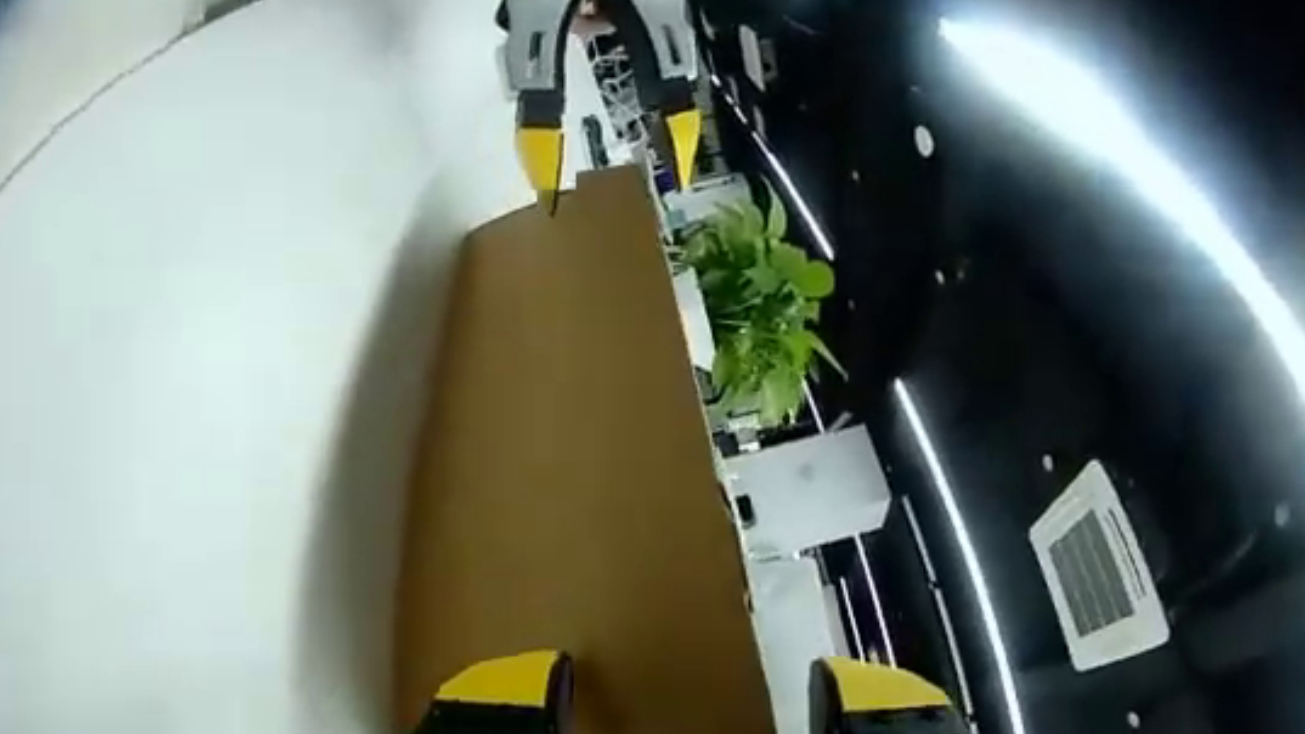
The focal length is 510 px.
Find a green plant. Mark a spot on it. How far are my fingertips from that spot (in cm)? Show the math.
Where the fingertips would meet: at (718, 640), depth ≈ 12.8 cm
Green plant: at (761, 317), depth ≈ 74.4 cm
Forward = object depth − fingertip depth = 74.4 − 12.8 = 61.6 cm
Right of the fingertips ≈ 11.6 cm
Down from the fingertips ≈ -22.7 cm
Total distance = √(forward² + right² + down²) = √(61.6² + 11.6² + (-22.7)²) = 66.7 cm
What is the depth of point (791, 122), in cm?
461.4
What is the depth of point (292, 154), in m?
0.122
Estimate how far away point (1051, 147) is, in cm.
161.8
